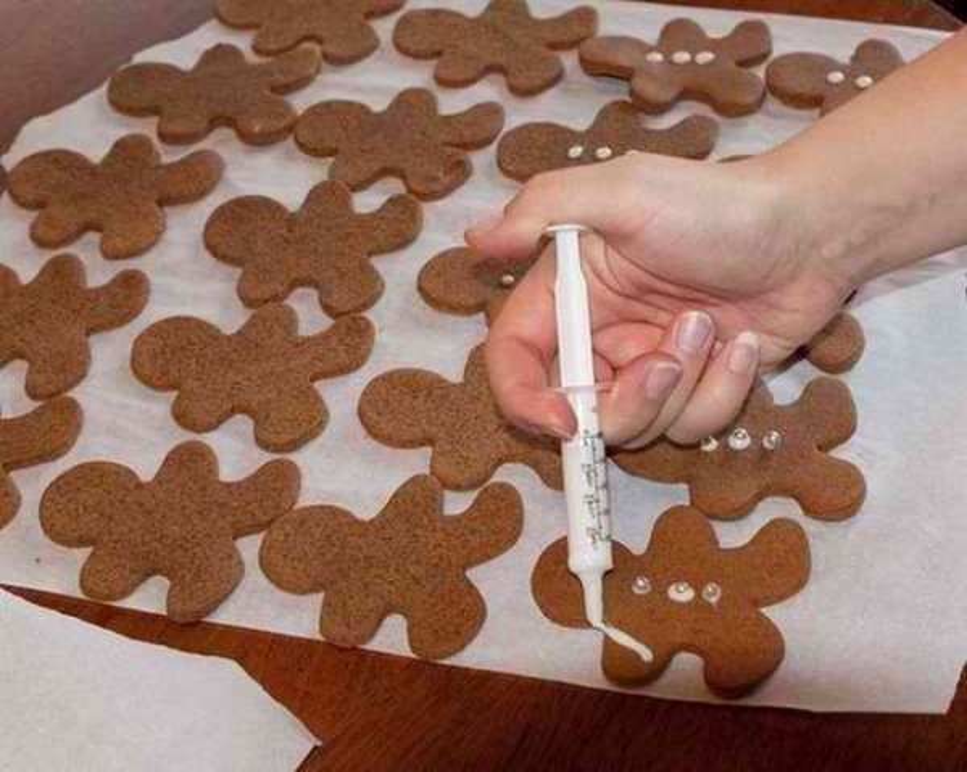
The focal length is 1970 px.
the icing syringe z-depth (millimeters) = 592
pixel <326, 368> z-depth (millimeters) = 688
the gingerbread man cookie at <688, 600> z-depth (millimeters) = 610
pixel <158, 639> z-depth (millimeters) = 633
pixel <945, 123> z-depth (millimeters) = 609
